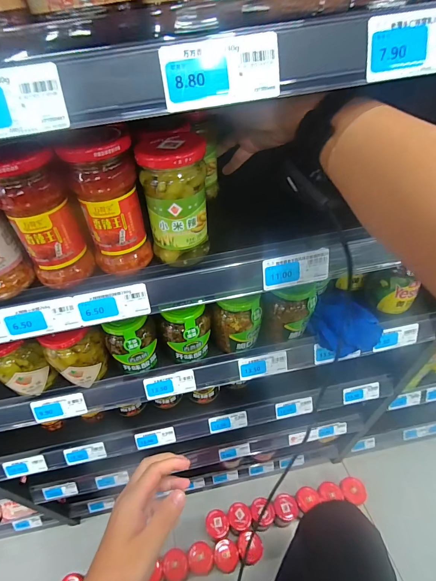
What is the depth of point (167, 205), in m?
0.282
